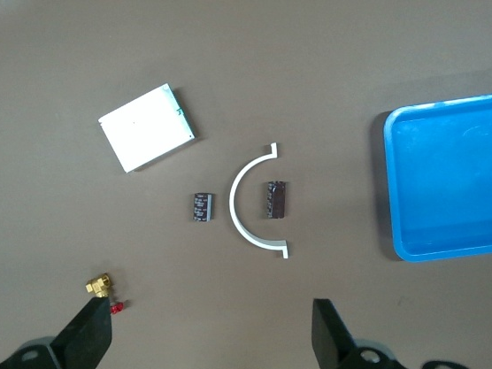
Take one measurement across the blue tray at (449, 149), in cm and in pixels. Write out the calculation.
Actual span ≈ 26.0 cm
Edges: (447, 101), (460, 255)
Apparent span = √((460 − 447)² + (255 − 101)²) = 155 px
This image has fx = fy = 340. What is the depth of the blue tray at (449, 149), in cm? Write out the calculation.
Depth = focal length × actual span / apparent span = 340 × 26.0 / 155 = 57.0 cm
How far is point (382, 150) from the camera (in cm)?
59.1
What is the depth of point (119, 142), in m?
0.56
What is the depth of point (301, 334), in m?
0.64
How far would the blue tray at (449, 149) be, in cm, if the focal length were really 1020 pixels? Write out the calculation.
Depth = focal length × actual span / apparent span = 1020 × 26.0 / 155 = 171.1 cm
